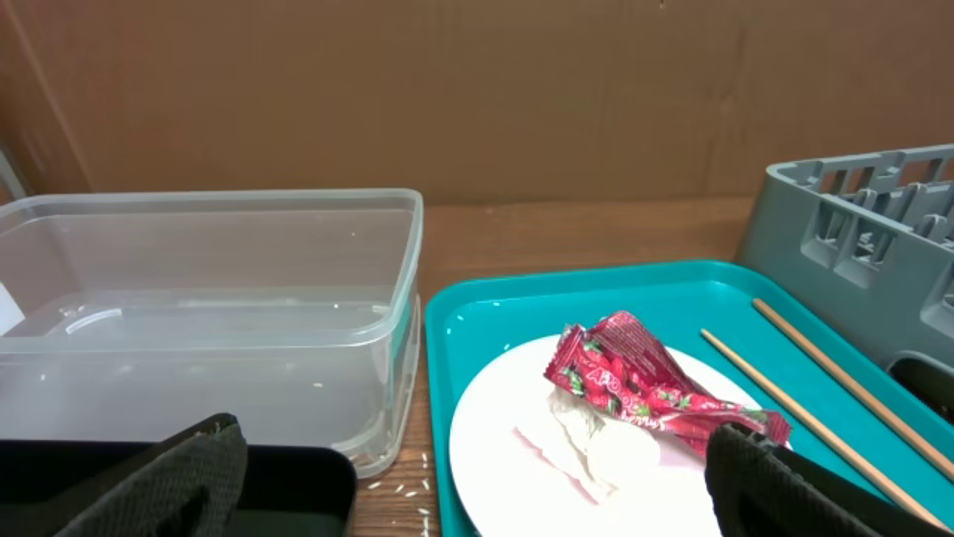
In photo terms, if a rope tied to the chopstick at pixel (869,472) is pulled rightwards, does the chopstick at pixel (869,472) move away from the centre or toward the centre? away from the centre
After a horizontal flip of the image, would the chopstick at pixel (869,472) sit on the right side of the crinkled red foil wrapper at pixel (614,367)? no
